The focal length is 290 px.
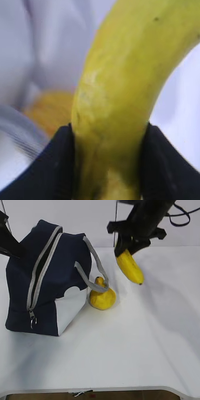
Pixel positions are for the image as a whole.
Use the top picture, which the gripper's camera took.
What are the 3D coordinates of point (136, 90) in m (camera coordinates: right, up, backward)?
(0.013, 0.003, -0.099)

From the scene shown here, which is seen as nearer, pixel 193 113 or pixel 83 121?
pixel 83 121

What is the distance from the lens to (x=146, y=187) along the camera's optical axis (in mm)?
105

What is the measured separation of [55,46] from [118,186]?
0.643ft

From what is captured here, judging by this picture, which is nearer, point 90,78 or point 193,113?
point 90,78

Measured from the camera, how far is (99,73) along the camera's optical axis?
3.94 inches

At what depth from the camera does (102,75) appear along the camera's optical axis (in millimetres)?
99

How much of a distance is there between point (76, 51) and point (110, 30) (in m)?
0.17

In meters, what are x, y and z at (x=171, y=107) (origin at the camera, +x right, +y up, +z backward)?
(0.061, -0.007, -0.246)

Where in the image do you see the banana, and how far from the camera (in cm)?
(120, 95), 9.9 cm

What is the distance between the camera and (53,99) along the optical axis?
283 mm

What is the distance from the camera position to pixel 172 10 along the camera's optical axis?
0.09m

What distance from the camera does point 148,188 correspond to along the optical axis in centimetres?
10.2

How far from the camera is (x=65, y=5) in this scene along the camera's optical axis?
266mm

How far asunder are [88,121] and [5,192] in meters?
0.04

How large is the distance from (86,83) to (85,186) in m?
0.04

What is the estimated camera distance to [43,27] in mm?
279
